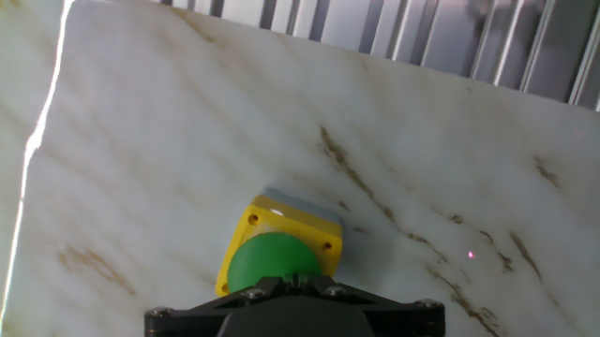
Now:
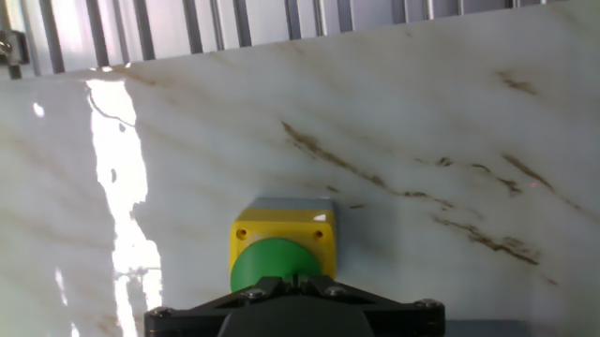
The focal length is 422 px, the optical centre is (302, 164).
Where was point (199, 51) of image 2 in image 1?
[267, 26]
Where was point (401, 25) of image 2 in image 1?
[465, 79]
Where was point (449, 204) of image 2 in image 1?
[445, 259]
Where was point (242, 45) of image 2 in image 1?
[311, 37]
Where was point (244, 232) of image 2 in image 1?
[255, 218]
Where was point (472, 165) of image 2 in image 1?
[480, 231]
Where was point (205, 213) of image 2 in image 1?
[212, 184]
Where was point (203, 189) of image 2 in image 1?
[219, 160]
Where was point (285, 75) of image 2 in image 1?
[341, 82]
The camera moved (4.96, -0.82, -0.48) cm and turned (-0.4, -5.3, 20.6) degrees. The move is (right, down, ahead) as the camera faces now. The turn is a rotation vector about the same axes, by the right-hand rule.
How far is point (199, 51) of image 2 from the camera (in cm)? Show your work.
Same point in image 1: (267, 26)
Lens distortion: small
Corrected for the turn = (267, 26) rotated by (0.4, 5.3, -20.6) degrees = (259, 38)
Disparity in x = 259 - 199 = 60 px
Pixels from centre = 259 - 302 = -43 px
Depth = (focal length * move right - pixels from centre * move ahead) / disparity = (422 * 4.96 - (-43) * (-0.48)) / 60 = (2093.12 - 20.64) / 60 = 2072.48 / 60 = 34.5 cm
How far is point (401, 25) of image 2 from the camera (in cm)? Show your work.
Same point in image 1: (465, 79)
Lens distortion: small
Corrected for the turn = (465, 79) rotated by (0.4, 5.3, -20.6) degrees = (468, 12)
Disparity in x = 468 - 401 = 67 px
Pixels from centre = 468 - 302 = 166 px
Depth = (focal length * move right - pixels from centre * move ahead) / disparity = (422 * 4.96 - 166 * (-0.48)) / 67 = (2093.12 - (-79.68)) / 67 = 2172.8 / 67 = 32.4 cm
